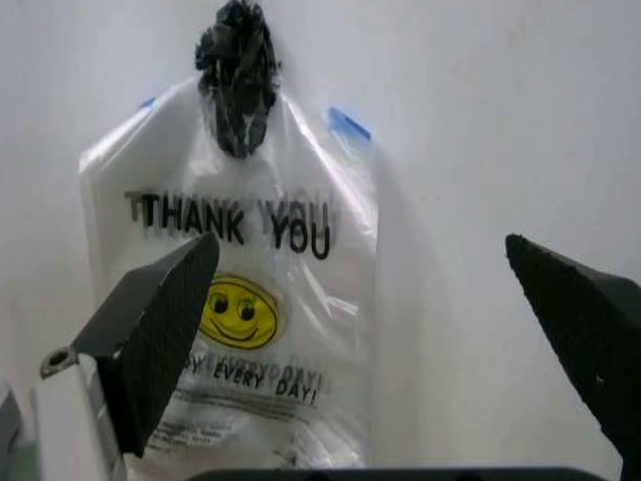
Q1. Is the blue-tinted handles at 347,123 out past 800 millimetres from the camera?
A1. no

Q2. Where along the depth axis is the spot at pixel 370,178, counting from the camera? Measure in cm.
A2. That's 37.2 centimetres.

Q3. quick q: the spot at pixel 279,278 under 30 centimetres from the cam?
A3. no

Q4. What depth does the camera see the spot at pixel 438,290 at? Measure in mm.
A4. It's 426 millimetres away.

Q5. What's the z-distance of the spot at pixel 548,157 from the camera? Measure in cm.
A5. Looks like 39.2 centimetres.

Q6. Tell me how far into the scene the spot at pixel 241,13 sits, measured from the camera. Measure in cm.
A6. That's 37.6 centimetres.

